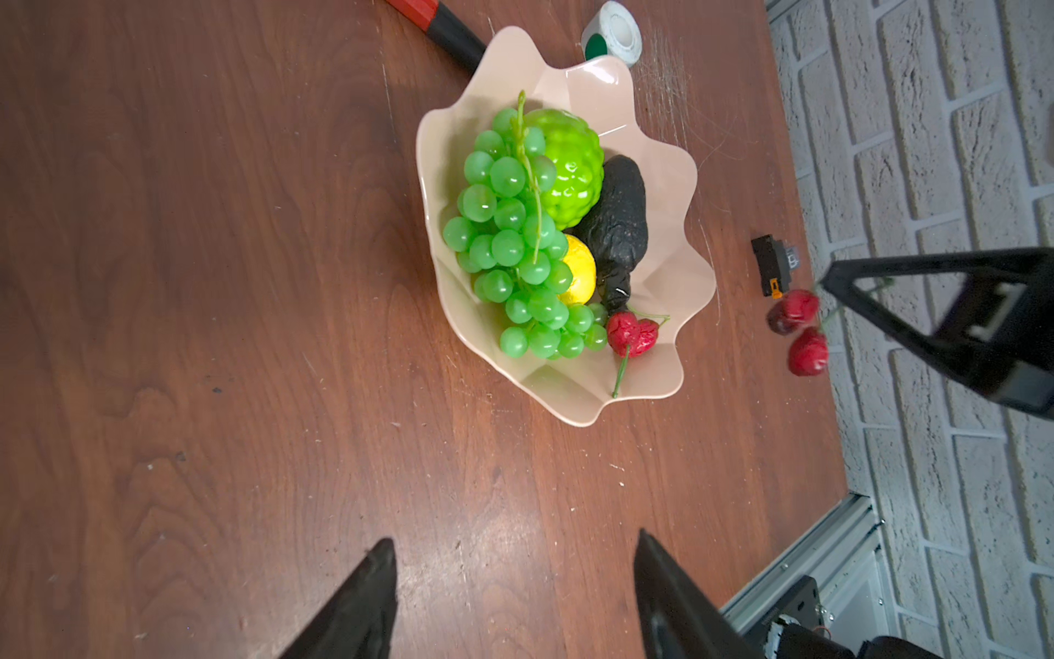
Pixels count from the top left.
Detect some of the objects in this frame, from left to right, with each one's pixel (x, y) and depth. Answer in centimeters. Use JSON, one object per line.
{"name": "red black marker", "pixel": [438, 22], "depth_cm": 26.9}
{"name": "green grape bunch", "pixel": [503, 235], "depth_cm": 20.4}
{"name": "green bumpy fruit", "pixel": [575, 151], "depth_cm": 23.7}
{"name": "yellow lemon", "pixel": [578, 258], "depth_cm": 26.4}
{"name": "white tape roll", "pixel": [614, 31], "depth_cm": 35.4}
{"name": "black avocado", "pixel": [615, 230], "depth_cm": 28.3}
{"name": "pink scalloped bowl", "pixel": [672, 279], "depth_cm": 32.4}
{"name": "small black orange device", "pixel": [776, 261], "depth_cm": 47.1}

